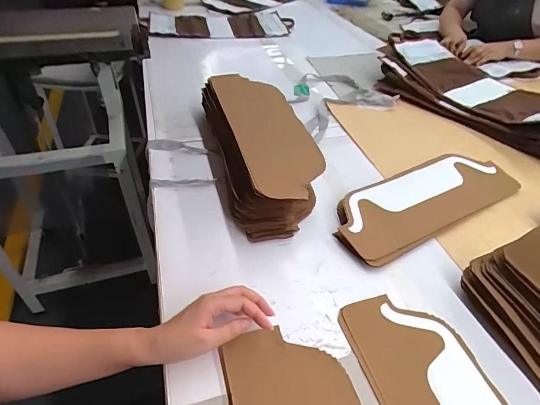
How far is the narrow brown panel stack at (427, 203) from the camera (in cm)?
64.4
